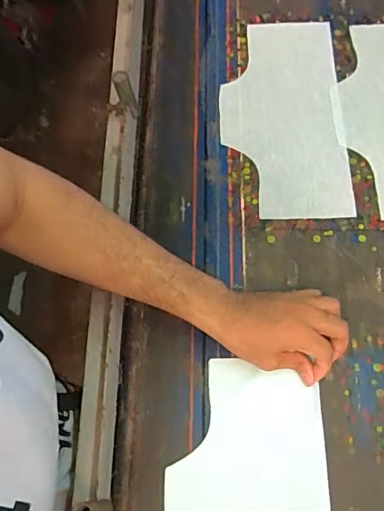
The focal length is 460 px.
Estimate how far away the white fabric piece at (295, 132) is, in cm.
63.2
